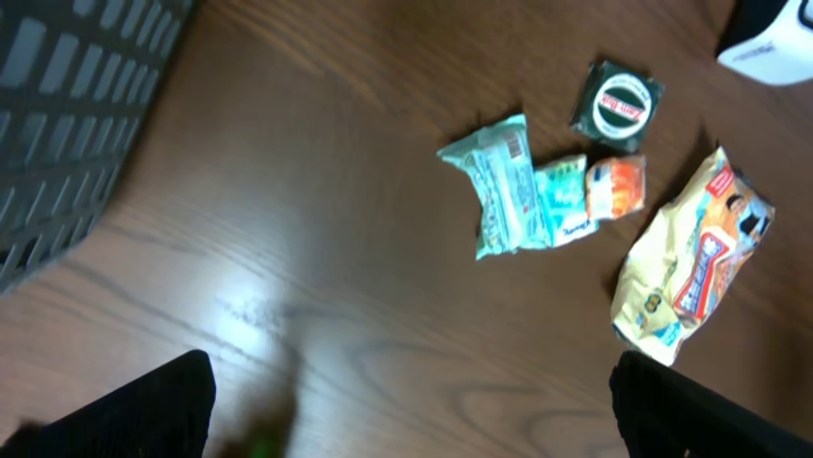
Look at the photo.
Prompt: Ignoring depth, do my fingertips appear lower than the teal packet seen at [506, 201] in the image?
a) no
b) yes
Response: b

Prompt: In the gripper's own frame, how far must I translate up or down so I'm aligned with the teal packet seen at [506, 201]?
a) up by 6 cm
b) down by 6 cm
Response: b

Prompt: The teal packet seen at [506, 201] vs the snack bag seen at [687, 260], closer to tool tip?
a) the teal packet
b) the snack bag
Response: a

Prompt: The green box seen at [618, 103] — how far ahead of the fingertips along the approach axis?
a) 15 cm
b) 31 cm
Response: b

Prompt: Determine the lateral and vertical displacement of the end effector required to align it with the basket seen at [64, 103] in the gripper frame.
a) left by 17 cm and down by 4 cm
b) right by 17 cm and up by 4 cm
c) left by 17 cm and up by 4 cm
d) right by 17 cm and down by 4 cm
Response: c

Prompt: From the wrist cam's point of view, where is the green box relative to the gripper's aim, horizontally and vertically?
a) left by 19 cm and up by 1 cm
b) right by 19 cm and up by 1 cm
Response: b

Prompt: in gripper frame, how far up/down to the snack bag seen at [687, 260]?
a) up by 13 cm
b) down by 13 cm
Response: b

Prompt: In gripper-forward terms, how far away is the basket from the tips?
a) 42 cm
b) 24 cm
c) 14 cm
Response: c

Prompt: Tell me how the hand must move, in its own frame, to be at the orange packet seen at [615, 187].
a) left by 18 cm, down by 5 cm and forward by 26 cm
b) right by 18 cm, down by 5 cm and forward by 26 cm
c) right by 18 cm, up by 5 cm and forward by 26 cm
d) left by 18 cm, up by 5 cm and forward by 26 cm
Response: b

